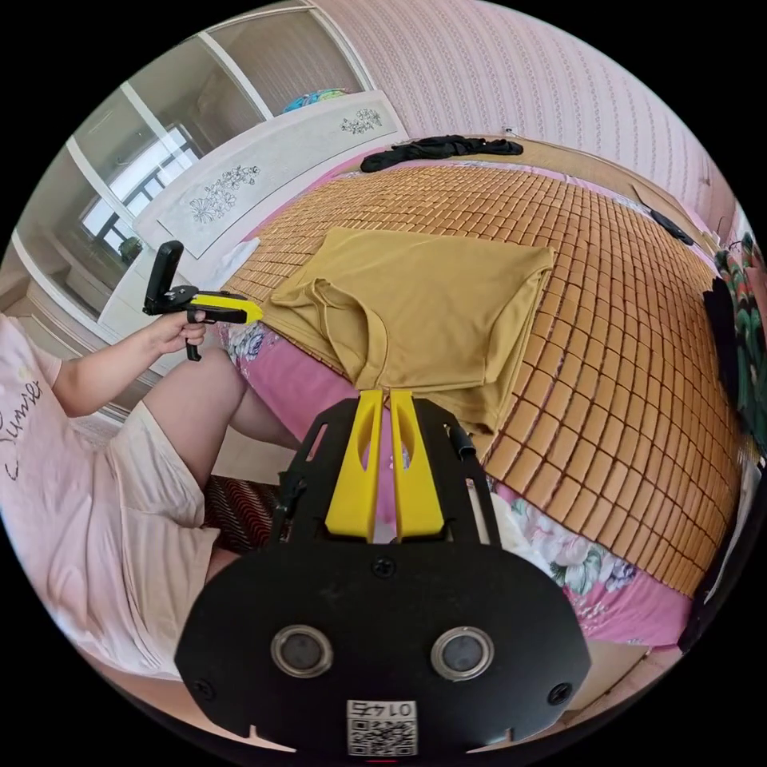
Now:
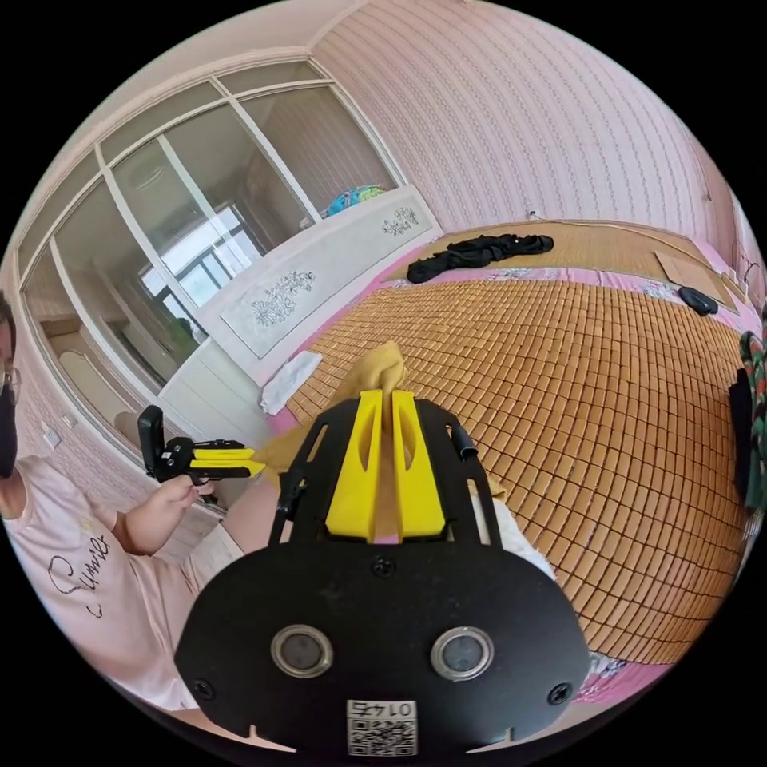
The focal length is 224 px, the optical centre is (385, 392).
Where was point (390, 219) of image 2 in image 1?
[350, 118]
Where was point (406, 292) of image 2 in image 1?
[357, 179]
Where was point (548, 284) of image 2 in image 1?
[509, 172]
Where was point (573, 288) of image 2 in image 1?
[535, 178]
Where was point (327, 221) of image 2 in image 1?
[280, 118]
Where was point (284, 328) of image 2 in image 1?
[223, 224]
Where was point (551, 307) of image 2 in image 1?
[508, 184]
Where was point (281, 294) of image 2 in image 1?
[222, 189]
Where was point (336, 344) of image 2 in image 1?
[276, 229]
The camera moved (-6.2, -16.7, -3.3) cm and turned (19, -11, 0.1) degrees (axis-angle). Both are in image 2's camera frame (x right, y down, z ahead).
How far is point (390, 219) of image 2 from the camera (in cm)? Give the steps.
In image 1: (350, 118)
Lens distortion: too large to triangulate
Depth ≈ 134.4 cm
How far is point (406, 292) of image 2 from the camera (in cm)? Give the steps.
In image 1: (357, 179)
Lens distortion: too large to triangulate
Depth ≈ 104.6 cm
